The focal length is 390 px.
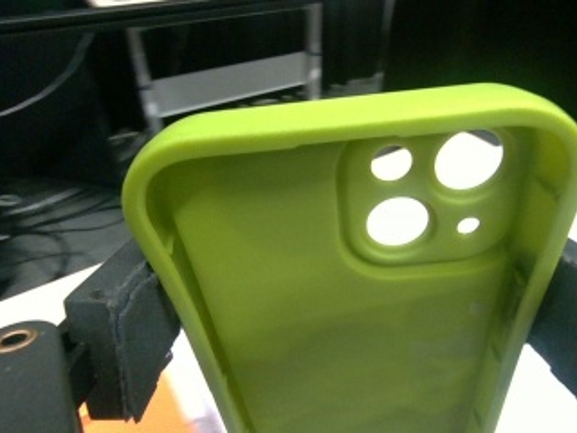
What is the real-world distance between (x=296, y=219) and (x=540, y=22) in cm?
133.7

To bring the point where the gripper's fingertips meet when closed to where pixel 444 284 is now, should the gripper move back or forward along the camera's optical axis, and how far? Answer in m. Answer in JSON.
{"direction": "back", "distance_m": 0.031}

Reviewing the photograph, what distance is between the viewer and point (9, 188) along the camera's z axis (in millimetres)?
1427

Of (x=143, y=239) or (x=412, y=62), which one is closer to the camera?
(x=143, y=239)

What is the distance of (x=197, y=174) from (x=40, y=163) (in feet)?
5.285

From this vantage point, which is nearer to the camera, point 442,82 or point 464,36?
point 464,36

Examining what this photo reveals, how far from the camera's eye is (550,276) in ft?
0.246

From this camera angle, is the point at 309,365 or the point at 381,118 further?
the point at 309,365

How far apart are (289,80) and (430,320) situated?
6.082ft

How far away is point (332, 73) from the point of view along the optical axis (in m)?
2.388

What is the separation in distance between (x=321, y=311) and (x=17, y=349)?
5.5cm

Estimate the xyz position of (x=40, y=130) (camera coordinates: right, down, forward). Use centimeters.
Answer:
(-80.7, -28.0, 132.1)

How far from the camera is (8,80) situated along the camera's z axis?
3.940 ft

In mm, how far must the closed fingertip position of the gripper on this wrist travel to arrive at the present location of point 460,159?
531

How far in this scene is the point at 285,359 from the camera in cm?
9.4

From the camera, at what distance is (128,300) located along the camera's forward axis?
0.230 ft

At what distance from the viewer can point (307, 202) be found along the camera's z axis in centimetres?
7.4

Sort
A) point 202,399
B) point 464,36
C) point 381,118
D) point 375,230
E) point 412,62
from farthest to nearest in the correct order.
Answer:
point 412,62, point 464,36, point 375,230, point 202,399, point 381,118

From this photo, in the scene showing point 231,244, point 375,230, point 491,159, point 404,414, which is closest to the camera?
point 231,244

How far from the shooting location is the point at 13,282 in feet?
4.176

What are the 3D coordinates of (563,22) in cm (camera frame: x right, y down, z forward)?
(73.1, -51.5, 98.9)

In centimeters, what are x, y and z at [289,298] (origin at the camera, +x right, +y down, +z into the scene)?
(0.0, 1.8, 8.5)

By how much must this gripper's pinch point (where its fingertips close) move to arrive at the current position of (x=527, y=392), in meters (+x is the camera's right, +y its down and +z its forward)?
(0.170, 0.130, 0.180)

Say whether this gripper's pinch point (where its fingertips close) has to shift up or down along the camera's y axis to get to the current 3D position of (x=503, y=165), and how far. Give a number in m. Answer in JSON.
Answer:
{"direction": "up", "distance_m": 0.017}

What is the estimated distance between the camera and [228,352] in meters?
0.093

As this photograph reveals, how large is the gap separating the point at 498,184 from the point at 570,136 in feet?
0.056

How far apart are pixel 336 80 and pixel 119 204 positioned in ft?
4.979
